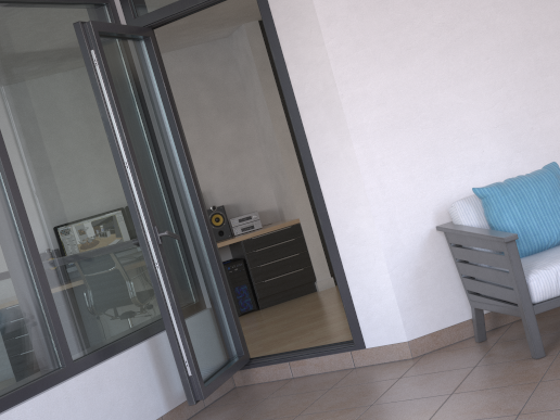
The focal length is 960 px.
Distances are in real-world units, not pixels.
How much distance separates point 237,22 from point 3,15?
455 centimetres

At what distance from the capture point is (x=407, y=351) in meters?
5.16

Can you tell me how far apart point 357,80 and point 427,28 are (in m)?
0.50

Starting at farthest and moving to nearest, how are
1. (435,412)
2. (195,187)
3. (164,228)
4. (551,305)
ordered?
(195,187) → (164,228) → (551,305) → (435,412)

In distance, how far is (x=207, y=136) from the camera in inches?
387

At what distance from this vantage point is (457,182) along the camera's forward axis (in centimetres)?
527

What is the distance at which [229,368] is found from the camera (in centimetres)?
531

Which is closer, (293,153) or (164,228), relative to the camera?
(164,228)

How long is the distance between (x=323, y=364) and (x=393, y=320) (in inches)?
20.1

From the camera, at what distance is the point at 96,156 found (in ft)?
17.0

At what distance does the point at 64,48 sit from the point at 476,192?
2294 millimetres

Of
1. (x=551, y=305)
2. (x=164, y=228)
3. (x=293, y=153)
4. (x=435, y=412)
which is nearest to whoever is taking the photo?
(x=435, y=412)

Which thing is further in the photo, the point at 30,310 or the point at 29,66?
the point at 29,66

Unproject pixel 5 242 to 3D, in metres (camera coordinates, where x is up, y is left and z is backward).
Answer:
(-0.15, 1.27, -4.44)

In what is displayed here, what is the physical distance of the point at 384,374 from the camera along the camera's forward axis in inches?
196

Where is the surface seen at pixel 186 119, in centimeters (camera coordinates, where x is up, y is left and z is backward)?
(91, 95, -979)

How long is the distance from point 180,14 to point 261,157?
4.58 m

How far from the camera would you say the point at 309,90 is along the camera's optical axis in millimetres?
5162

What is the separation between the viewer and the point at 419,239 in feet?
17.0

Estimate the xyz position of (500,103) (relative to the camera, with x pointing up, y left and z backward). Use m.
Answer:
(0.58, -1.22, -5.36)

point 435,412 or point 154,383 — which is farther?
point 154,383

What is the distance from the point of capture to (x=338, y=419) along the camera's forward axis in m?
4.39

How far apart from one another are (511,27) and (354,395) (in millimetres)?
2231
